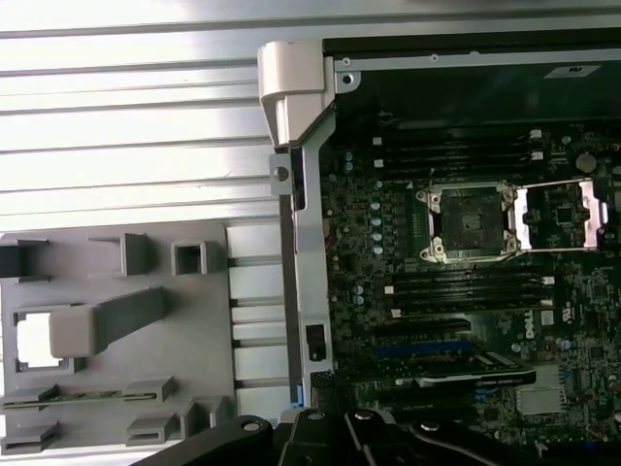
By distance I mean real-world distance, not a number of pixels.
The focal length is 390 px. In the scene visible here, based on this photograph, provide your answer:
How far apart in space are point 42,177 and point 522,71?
1.387 feet

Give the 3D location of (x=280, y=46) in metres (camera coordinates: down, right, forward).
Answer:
(-0.106, -0.015, 0.214)

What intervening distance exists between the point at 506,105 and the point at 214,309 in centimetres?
31.4

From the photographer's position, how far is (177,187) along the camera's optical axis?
1.247 feet

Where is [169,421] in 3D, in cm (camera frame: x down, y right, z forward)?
(17.1, -12.9, 35.4)

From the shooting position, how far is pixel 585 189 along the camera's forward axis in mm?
322

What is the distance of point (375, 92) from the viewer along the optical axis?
254 millimetres

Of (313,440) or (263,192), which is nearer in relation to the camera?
(313,440)

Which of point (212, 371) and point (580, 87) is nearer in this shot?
point (580, 87)

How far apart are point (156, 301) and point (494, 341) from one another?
1.047ft

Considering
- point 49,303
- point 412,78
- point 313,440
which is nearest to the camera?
point 313,440

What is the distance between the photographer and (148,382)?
1.177 feet

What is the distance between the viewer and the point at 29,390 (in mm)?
356

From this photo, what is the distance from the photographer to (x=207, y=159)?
1.252 ft

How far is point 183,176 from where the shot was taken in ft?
1.248

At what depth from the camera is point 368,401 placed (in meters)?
0.357

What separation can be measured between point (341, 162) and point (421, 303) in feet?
0.496
